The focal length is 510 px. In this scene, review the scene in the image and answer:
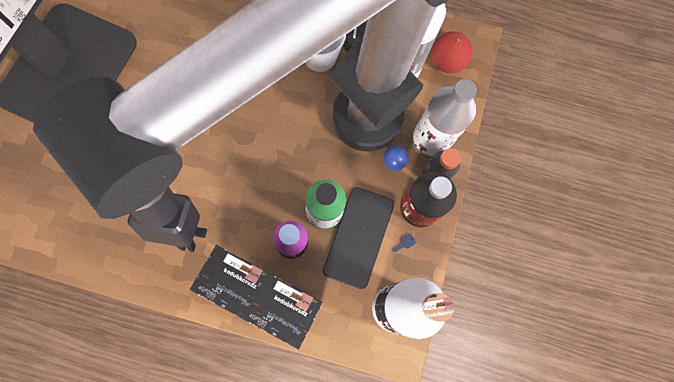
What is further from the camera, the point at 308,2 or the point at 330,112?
the point at 330,112

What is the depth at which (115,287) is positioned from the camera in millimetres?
820

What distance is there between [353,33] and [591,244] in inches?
44.43

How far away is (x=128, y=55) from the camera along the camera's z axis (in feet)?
2.963

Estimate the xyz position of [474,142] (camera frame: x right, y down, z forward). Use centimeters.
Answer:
(24.5, -8.5, 90.4)

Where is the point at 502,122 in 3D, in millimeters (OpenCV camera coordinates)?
(536, -222, 1651)

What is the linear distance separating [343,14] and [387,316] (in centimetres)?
39.1

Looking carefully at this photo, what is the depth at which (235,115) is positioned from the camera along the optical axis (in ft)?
2.938

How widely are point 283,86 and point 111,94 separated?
45.8 centimetres

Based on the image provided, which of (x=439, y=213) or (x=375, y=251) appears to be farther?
(x=375, y=251)

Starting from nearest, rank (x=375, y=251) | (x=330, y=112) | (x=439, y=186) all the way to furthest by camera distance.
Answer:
(x=439, y=186), (x=375, y=251), (x=330, y=112)

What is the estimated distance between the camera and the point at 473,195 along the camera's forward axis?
1590 mm

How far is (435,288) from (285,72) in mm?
332

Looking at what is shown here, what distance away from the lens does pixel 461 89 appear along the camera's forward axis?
694 millimetres

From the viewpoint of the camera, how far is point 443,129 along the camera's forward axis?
29.79 inches

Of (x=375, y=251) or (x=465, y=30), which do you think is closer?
(x=375, y=251)

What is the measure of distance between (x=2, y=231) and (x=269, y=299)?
509 mm

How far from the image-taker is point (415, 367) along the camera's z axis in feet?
2.667

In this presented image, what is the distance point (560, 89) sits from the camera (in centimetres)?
168.7

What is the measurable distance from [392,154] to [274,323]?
358 millimetres

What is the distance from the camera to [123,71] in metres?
0.905

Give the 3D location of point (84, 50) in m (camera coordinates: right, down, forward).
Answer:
(-0.446, -0.248, 0.900)

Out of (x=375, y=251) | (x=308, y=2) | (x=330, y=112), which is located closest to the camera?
(x=308, y=2)
